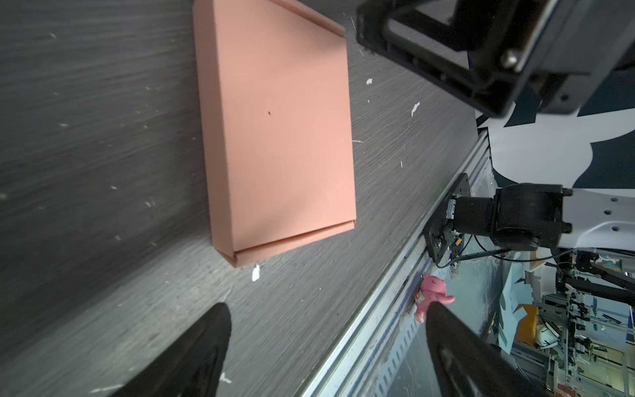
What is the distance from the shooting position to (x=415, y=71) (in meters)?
0.111

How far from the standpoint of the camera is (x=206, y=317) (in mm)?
81

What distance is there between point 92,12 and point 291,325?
0.233m

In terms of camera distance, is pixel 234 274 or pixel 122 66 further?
pixel 234 274

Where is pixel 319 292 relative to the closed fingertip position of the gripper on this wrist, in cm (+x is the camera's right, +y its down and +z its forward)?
(-0.5, 4.4, 12.5)

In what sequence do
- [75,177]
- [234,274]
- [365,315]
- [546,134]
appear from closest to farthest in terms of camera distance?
[75,177], [234,274], [365,315], [546,134]

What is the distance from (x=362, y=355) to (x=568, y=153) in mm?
615

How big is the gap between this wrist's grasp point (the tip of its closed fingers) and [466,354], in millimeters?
51

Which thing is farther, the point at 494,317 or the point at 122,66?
the point at 494,317

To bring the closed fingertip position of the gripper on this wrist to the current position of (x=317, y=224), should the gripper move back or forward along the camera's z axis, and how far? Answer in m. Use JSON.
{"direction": "forward", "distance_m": 0.068}

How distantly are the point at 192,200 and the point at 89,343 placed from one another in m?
0.083

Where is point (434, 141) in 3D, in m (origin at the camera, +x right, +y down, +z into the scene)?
(0.186, -0.076, 0.382)

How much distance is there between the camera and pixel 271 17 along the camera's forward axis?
5.36 inches

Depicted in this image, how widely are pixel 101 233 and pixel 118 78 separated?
0.257 feet

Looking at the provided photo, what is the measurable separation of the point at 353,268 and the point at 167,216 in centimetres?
18.5

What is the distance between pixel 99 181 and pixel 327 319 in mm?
208

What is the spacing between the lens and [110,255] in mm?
120

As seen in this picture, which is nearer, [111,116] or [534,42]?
[534,42]

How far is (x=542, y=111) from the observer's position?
0.104 m

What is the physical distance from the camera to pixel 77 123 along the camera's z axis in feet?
0.367

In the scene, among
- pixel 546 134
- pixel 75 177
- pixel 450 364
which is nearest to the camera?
pixel 450 364

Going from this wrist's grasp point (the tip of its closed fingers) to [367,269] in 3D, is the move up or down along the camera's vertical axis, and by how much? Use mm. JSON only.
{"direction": "down", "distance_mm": 40}

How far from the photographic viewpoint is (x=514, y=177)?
597 mm

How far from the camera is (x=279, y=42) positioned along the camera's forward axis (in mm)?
140

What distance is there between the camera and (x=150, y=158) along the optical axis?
13.1cm

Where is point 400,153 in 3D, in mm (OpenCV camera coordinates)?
(104, -48, 311)

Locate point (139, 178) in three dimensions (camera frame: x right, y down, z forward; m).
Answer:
(-0.107, -0.006, 0.127)
